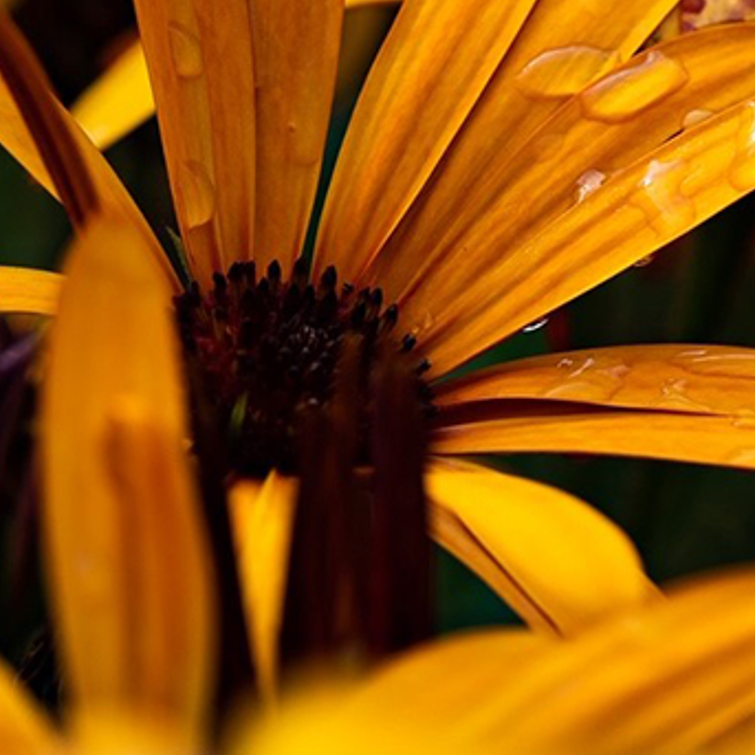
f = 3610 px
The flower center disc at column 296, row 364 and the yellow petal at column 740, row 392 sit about 0.9 in from each other.
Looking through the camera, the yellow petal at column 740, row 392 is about 7.1 in away.
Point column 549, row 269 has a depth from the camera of 7.3 in.
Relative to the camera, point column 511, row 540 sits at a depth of 6.7 in.
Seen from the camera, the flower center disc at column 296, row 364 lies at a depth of 7.2 in.
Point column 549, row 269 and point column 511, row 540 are 0.8 in apart.
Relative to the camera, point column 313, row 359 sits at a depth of 7.3 in.
